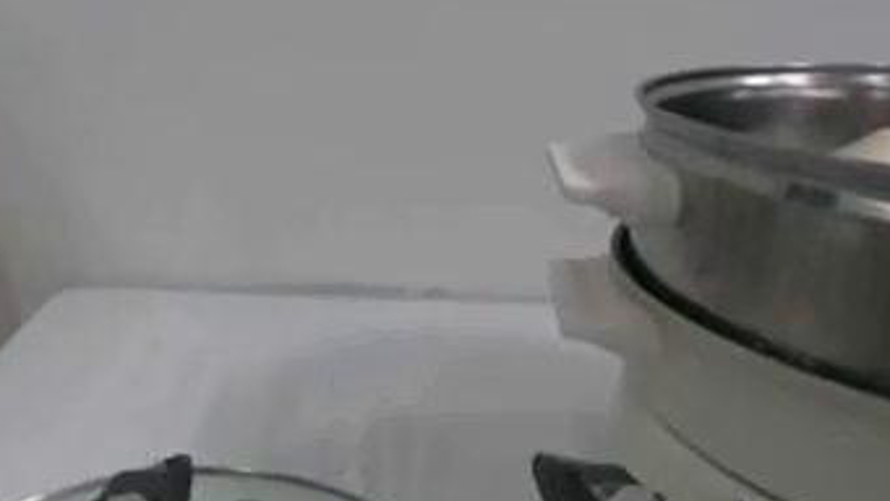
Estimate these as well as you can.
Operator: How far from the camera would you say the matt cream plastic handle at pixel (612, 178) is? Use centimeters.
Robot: 34.2 centimeters.
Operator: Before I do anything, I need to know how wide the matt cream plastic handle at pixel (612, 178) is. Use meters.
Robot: 0.046 meters.
